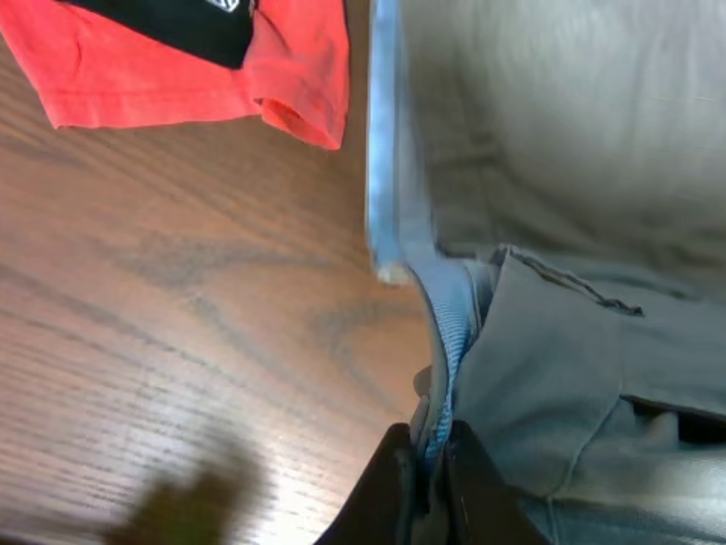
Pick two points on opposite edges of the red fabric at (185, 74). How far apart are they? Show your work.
Real size ≈ 16.7 cm
Edges: (26, 74), (347, 74)
Apparent size = 347 - 26 = 321 px
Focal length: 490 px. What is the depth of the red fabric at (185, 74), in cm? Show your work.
Depth = focal length · real size / apparent size = 490 · 16.7 / 321 = 25.5 cm
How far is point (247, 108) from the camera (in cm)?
27.7
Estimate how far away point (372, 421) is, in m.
0.299
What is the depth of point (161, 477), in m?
0.268
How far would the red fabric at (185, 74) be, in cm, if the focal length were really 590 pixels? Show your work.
Depth = focal length · real size / apparent size = 590 · 16.7 / 321 = 30.7 cm
